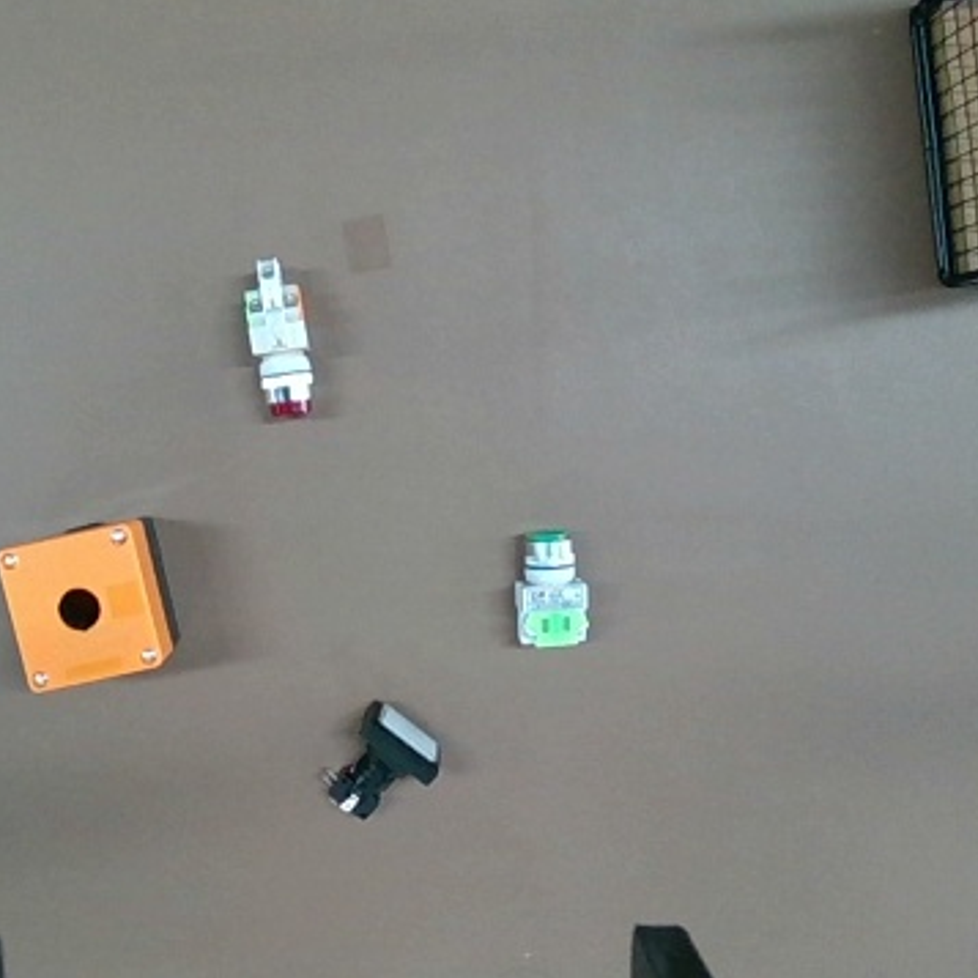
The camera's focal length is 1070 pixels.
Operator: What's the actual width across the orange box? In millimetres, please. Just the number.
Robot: 79
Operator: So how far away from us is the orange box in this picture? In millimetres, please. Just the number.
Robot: 554
